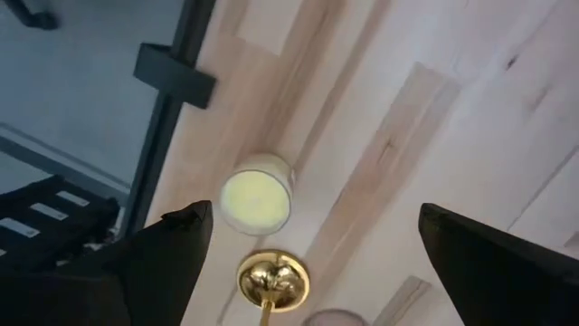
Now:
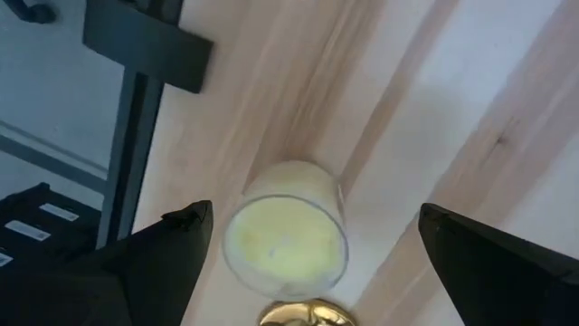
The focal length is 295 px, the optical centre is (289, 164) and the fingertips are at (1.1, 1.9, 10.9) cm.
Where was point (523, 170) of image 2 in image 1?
[403, 164]
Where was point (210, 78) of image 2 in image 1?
[213, 100]
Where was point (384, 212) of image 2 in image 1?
[322, 188]
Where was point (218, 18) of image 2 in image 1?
[220, 65]
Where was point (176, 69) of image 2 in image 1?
[192, 94]
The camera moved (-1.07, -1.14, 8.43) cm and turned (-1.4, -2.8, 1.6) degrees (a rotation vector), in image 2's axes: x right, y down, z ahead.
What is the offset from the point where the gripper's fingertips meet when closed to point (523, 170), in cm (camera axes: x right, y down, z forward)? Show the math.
Match in image 1: (403, 164)
Lens distortion: small
With the camera's turn undone = (403, 164) rotated by (1.4, 2.8, -1.6) degrees = (420, 153)
Parallax in x = 420 - 523 = -103 px
Pixels from centre = 420 - 289 = 131 px
Depth = (focal length * move right - pixels from centre * move ahead) / parallax = (295 * (-1.07) - 131 * 8.43) / (-103) = (-315.65 - 1104.33) / (-103) = -1419.98 / (-103) = 13.8 cm
Right of the camera ≈ 11.1 cm
Down from the camera ≈ 0.3 cm
Offset = (right, down, depth) - fingertips = (11.1, 0.3, 13.8) - (1.1, 1.9, 10.9) = (10.0, -1.6, 2.9) cm
Would the fingertips close on that exact spot? no
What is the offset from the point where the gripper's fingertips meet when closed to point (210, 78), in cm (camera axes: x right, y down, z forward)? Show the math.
Match in image 1: (213, 100)
Lens distortion: small
With the camera's turn undone = (213, 100) rotated by (1.4, 2.8, -1.6) degrees = (226, 95)
Parallax in y = 95 - 78 = 17 px
Pixels from centre = 95 - 164 = -69 px
Depth = (focal length * move down - pixels from centre * move ahead) / parallax = (295 * (-1.14) - (-69) * 8.43) / 17 = (-336.3 - (-581.67)) / 17 = 245.37 / 17 = 14.4 cm
Right of the camera = (x - centre x) * depth / focal length = (210 - 289) * 14.4 / 295 = -3.9 cm
Down from the camera = (y - centre y) * depth / focal length = (78 - 164) * 14.4 / 295 = -4.2 cm
Offset = (right, down, depth) - fingertips = (-3.9, -4.2, 14.4) - (1.1, 1.9, 10.9) = (-5.0, -6.1, 3.5) cm
Would the fingertips close on that exact spot? no
